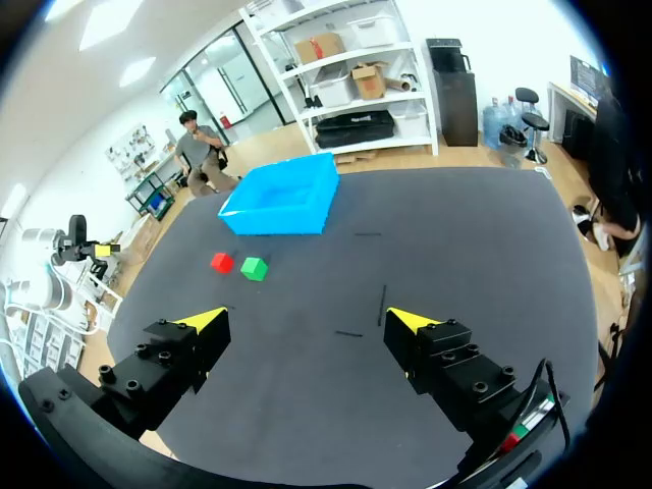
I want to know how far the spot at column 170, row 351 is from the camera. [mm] 60mm
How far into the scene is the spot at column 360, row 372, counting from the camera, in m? 0.213m
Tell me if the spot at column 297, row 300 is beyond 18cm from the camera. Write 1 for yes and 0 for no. 1
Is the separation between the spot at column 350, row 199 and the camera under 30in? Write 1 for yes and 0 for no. 1
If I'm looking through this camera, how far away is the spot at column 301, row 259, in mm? 366mm
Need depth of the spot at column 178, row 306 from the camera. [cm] 40.2cm
